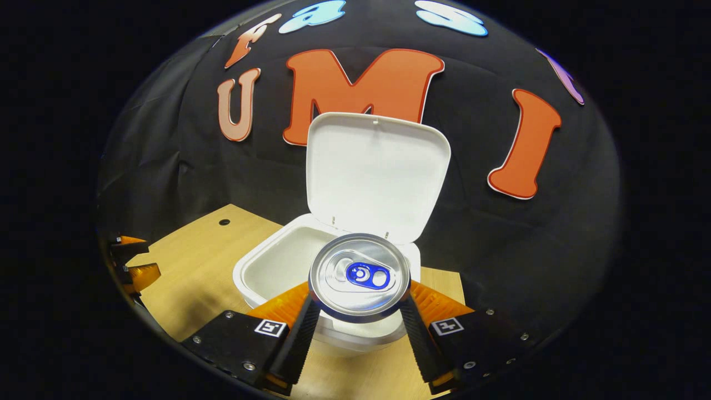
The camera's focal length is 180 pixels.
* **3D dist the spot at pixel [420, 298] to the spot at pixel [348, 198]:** 18.2 cm
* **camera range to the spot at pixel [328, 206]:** 27.0 cm
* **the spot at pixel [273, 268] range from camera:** 21.4 cm
